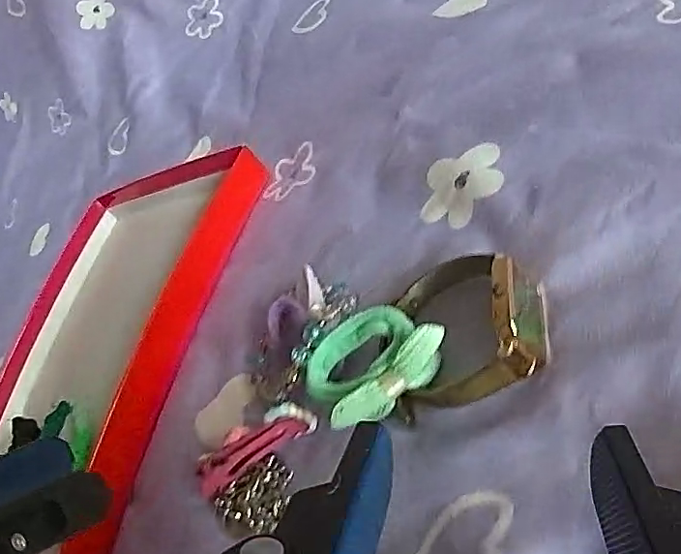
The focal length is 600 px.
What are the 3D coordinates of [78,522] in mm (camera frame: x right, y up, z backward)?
(-91, -78, -173)

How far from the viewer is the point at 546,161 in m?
0.219

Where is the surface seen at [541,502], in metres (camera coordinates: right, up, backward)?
(0.053, -0.062, -0.148)

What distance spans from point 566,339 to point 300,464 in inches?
4.26

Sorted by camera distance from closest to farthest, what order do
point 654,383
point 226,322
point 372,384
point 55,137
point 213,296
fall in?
point 654,383
point 372,384
point 226,322
point 213,296
point 55,137

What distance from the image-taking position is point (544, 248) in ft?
0.651

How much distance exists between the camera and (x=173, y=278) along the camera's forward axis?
31.4cm

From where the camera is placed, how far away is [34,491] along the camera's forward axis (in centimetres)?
16.8

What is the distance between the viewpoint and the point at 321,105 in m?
0.368

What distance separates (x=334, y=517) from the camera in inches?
3.58

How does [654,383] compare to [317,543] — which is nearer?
[317,543]

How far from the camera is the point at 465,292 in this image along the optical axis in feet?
0.666

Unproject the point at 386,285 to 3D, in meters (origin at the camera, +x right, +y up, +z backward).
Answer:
(0.019, -0.003, -0.242)

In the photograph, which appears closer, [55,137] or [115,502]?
[115,502]

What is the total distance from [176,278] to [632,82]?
244 mm

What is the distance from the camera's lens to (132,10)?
537mm

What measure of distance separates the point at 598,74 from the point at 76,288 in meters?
0.424

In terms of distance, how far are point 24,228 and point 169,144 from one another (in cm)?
26.4

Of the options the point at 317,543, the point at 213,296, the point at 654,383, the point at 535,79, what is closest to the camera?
the point at 317,543

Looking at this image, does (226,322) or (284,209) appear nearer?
(226,322)

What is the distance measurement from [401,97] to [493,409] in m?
0.194

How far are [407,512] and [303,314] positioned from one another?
0.095 m

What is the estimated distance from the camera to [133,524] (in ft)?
0.845
